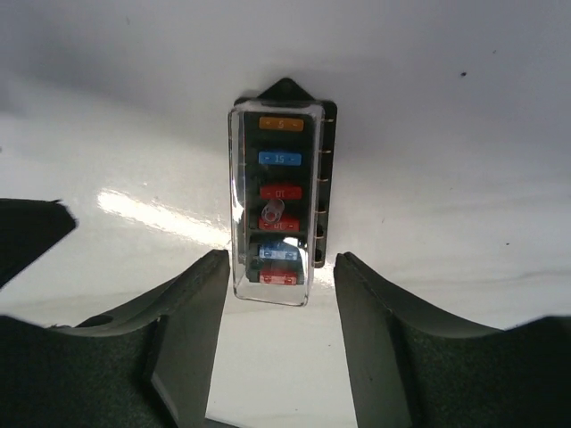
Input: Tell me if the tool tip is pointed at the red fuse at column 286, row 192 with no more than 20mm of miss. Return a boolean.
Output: true
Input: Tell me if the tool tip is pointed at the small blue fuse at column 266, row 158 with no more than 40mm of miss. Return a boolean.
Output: true
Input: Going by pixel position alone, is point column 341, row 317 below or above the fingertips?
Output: below
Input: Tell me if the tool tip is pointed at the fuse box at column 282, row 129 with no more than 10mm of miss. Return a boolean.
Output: false
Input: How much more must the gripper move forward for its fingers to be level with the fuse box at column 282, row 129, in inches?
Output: about 1.9in
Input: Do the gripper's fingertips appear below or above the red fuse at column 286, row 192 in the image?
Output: below
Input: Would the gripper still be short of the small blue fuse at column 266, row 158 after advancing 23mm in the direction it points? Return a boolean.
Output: true
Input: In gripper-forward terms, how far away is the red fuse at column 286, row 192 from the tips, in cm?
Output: about 3.2cm
